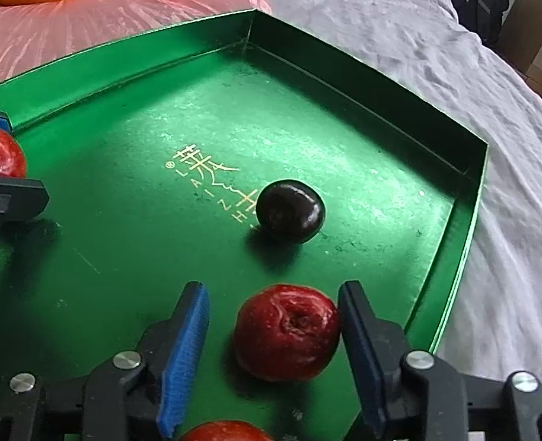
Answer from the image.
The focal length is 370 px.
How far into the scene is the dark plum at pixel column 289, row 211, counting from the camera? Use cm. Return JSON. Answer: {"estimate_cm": 14.6}
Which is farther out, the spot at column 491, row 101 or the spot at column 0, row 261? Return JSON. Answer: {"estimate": "spot at column 491, row 101"}
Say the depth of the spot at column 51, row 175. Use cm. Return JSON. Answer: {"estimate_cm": 14.8}
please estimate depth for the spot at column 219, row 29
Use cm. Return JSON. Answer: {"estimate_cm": 25.1}
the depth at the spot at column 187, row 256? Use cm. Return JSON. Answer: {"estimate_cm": 14.3}
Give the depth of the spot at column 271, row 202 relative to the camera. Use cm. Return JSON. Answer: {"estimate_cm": 14.9}
